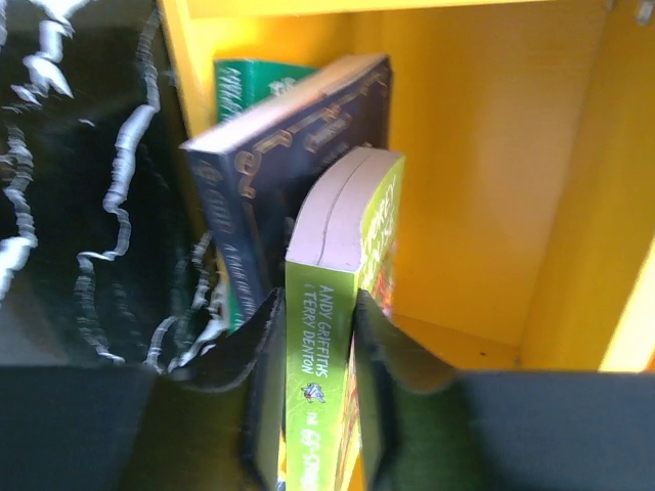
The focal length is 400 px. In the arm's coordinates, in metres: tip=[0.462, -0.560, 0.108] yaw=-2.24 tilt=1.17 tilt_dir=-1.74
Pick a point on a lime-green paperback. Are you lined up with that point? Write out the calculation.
Lime-green paperback: at (338, 307)
Spot straight below the gripper: (235, 277)
Offset right in the picture ≈ -0.012 m (measured in the arm's xy plane; from this camera angle, the point appears right of the landing spot)
Offset up in the picture ≈ 0.007 m (measured in the arm's xy plane; from this camera angle, the point appears below the landing spot)
Picture right, in the arm's axes = (cos(yaw), sin(yaw)) = (cos(-2.24), sin(-2.24)) = (-0.620, -0.784)
Picture up, in the arm's axes = (-sin(yaw), cos(yaw)) = (0.784, -0.620)
Move = offset right × picture right + offset up × picture up = -0.012 × (-0.620, -0.784) + 0.007 × (0.784, -0.620) = (0.013, 0.005) m
New position = tip + move = (0.462, -0.560) + (0.013, 0.005) = (0.475, -0.555) m
Distance to move = √(0.013² + 0.005²) = 0.014 m
Lined up (within 0.02 m)? 0.014 < 0.02, so yes
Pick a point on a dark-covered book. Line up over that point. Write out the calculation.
Dark-covered book: at (271, 194)
Spot straight below the gripper: (235, 277)
Offset right in the picture ≈ 0.015 m
Offset up in the picture ≈ 0.033 m
Picture right, in the arm's axes = (cos(yaw), sin(yaw)) = (cos(-2.24), sin(-2.24)) = (-0.620, -0.784)
Picture up, in the arm's axes = (-sin(yaw), cos(yaw)) = (0.784, -0.620)
Move = offset right × picture right + offset up × picture up = 0.015 × (-0.620, -0.784) + 0.033 × (0.784, -0.620) = (0.017, -0.032) m
New position = tip + move = (0.462, -0.560) + (0.017, -0.032) = (0.479, -0.592) m
Distance to move = √(0.017² + (-0.032)²) = 0.036 m
Lined up before the move (within 0.02 m)? 0.036 ≥ 0.02, so no
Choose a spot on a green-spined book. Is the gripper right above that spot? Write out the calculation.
Green-spined book: at (251, 80)
Spot straight below the gripper: (235, 277)
Offset right in the picture ≈ 0.034 m
Offset up in the picture ≈ 0.076 m
Picture right, in the arm's axes = (cos(yaw), sin(yaw)) = (cos(-2.24), sin(-2.24)) = (-0.620, -0.784)
Picture up, in the arm's axes = (-sin(yaw), cos(yaw)) = (0.784, -0.620)
Move = offset right × picture right + offset up × picture up = 0.034 × (-0.620, -0.784) + 0.076 × (0.784, -0.620) = (0.039, -0.074) m
New position = tip + move = (0.462, -0.560) + (0.039, -0.074) = (0.501, -0.634) m
Distance to move = √(0.039² + (-0.074)²) = 0.084 m
Lined up (within 0.02 m)? 0.084 ≥ 0.02, so no
